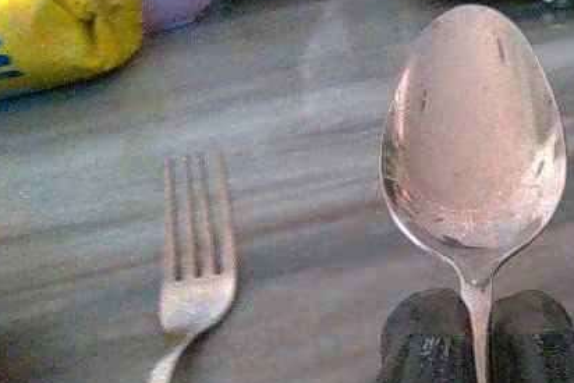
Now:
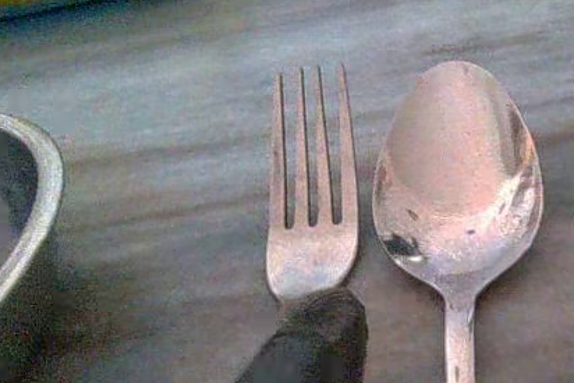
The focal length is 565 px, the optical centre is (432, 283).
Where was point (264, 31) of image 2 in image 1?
[167, 121]
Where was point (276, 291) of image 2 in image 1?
[167, 329]
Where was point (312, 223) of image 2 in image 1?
[199, 275]
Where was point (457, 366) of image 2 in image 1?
moved
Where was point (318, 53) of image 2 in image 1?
[213, 139]
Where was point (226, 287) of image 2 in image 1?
[126, 330]
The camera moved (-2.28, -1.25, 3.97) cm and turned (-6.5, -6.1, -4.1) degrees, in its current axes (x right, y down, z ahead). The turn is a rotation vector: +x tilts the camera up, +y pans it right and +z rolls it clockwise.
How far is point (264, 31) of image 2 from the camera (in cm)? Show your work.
Same point in image 1: (167, 121)
Lens distortion: small
Without the rotation = (167, 121) rotated by (6.5, 6.1, 4.1) degrees = (242, 41)
Disparity in x = 242 - 264 = -22 px
Pixels from centre = 242 - 432 = -190 px
Depth = (focal length · move right - pixels from centre · move ahead) / disparity = (565 · (-2.28) - (-190) · 3.97) / (-22) = (-1288.2 - (-754.3)) / (-22) = -533.9 / (-22) = 24.3 cm
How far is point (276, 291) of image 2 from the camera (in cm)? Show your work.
Same point in image 1: (167, 329)
Lens distortion: small
Without the rotation = (167, 329) rotated by (6.5, 6.1, 4.1) degrees = (237, 248)
Disparity in y = 248 - 291 = -43 px
Pixels from centre = 248 - 283 = -35 px
Depth = (focal length · move down - pixels from centre · move ahead) / disparity = (565 · (-1.25) - (-35) · 3.97) / (-43) = (-706.25 - (-138.95)) / (-43) = -567.3 / (-43) = 13.2 cm
